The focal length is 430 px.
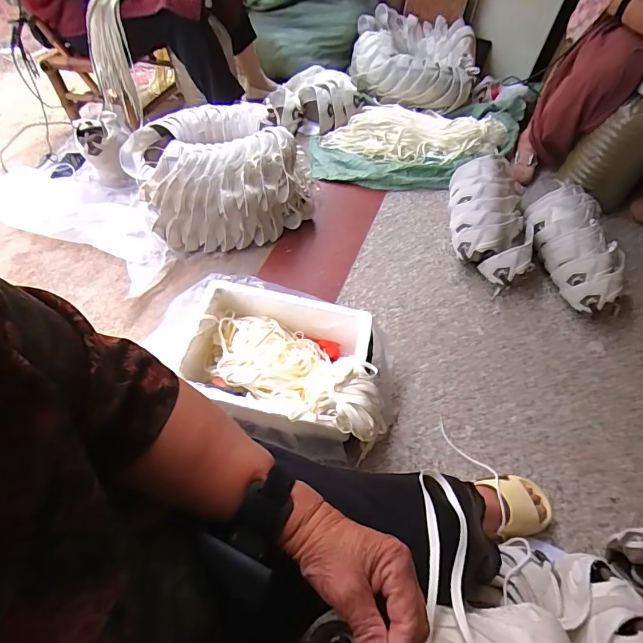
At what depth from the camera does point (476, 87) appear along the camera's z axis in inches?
57.83

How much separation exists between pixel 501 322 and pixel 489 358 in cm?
11.2

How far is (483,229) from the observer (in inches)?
41.25

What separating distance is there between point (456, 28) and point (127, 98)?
3.728 feet

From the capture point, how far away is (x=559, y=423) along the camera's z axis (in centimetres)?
91.9

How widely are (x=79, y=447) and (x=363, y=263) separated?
988 millimetres

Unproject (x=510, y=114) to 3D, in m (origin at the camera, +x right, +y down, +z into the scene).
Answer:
(0.621, -0.680, 1.408)

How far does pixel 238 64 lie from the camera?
1.70 meters

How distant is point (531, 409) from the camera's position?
3.064 ft

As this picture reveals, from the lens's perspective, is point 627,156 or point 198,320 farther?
point 627,156

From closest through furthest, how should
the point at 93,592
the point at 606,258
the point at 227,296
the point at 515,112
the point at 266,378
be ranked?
the point at 93,592
the point at 266,378
the point at 227,296
the point at 606,258
the point at 515,112

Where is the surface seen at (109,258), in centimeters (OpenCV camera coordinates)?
(-58.5, -17.3, 118.1)

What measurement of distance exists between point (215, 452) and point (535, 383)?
85.6 cm

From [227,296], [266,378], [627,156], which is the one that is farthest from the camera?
[627,156]

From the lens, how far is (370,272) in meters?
1.14

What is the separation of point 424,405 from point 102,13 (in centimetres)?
154.7

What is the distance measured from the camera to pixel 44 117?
1640 millimetres

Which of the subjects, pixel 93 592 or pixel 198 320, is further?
pixel 198 320

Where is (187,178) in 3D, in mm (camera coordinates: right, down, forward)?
(-329, -351, 1055)

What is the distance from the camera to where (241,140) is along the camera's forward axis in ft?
3.49

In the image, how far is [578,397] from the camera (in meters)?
0.96

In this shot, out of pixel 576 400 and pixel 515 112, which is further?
pixel 515 112

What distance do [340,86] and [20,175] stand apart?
111.2cm
